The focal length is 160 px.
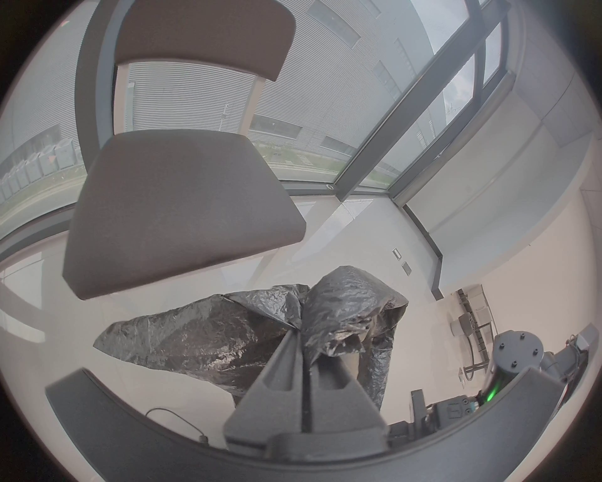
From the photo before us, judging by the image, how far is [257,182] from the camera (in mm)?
310

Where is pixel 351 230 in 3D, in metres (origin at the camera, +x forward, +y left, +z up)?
(1.215, -0.386, 0.093)

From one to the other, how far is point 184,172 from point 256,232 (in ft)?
0.566

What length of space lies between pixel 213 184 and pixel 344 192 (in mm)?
1227

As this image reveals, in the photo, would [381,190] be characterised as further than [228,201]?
Yes

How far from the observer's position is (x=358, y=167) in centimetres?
118.0

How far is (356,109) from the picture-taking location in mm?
767

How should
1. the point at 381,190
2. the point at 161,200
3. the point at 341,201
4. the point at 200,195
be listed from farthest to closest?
the point at 381,190 → the point at 341,201 → the point at 200,195 → the point at 161,200

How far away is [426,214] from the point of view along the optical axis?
7.291ft

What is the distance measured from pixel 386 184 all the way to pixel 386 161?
0.640 meters

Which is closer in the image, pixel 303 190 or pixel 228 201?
pixel 228 201

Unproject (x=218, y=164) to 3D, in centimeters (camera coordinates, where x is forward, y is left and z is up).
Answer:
(28.4, 16.5, 15.6)

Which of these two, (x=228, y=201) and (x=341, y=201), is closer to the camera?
(x=228, y=201)

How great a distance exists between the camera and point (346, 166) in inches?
48.59

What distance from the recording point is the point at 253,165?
33.7cm

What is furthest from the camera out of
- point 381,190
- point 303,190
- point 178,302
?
point 381,190

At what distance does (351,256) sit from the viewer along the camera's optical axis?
3.418 feet

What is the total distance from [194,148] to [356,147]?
3.836ft

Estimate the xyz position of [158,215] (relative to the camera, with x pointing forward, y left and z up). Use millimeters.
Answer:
(175, 194, 37)

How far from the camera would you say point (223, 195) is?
0.822 ft

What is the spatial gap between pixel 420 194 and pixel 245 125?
9.084ft

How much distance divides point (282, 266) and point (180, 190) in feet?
1.921

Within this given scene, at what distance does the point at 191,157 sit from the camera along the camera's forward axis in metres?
0.258
